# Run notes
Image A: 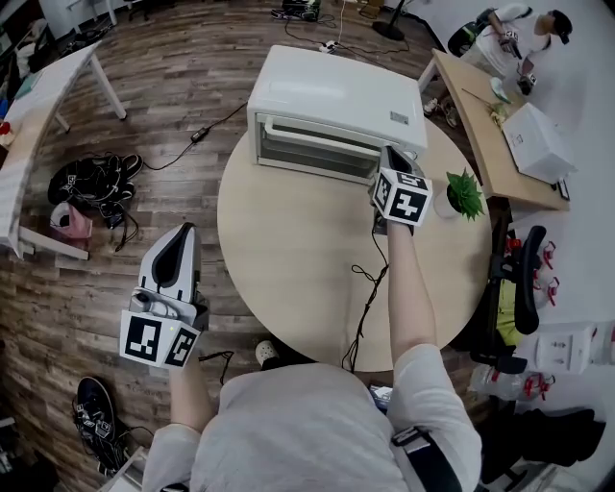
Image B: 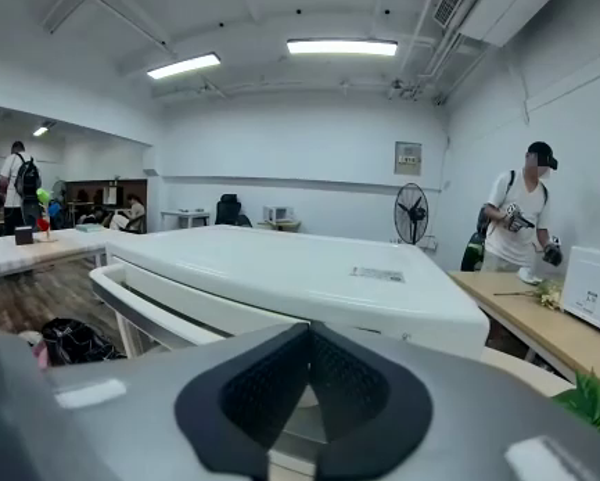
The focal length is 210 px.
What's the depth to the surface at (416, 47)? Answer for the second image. 1.86 m
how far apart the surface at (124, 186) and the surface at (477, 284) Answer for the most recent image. 6.03 m
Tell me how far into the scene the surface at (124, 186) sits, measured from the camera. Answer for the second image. 3.91 m
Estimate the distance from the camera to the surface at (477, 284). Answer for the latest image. 0.89 m
